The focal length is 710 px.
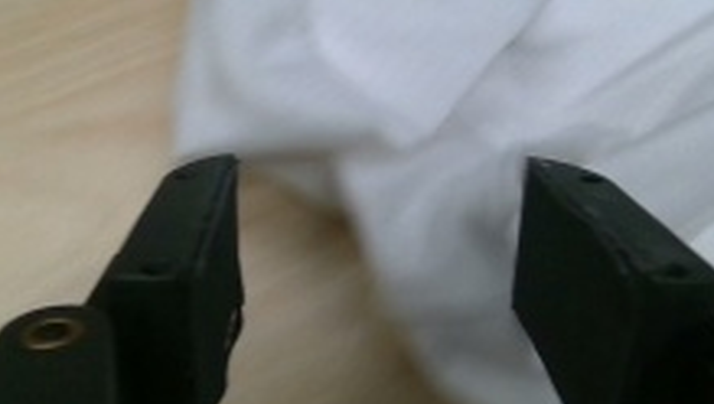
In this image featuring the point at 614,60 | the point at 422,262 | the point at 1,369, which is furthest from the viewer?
the point at 614,60

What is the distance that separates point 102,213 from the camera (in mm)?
149

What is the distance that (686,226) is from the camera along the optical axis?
0.450 ft

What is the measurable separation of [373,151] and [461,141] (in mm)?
20

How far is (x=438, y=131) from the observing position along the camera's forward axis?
0.480 feet

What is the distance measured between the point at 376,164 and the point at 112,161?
2.37 inches

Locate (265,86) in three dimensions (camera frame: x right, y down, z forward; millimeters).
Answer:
(-18, -23, 138)

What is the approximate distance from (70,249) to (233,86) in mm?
48

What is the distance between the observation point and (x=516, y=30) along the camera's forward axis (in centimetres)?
15.6

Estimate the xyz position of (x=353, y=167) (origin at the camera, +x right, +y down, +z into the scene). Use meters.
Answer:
(-0.001, -0.007, 0.136)

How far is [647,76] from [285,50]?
0.081m

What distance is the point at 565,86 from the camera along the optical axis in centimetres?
16.0

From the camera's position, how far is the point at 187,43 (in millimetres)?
160

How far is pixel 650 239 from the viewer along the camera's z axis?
8.1cm

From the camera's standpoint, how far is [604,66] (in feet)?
0.536

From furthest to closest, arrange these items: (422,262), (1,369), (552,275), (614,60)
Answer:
1. (614,60)
2. (422,262)
3. (552,275)
4. (1,369)

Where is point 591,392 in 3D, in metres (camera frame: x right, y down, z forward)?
(0.027, 0.022, 0.083)

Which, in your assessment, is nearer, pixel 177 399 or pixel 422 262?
pixel 177 399

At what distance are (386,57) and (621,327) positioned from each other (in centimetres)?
8.9

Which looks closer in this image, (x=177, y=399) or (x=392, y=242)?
(x=177, y=399)

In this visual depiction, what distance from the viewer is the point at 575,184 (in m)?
0.096

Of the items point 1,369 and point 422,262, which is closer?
point 1,369
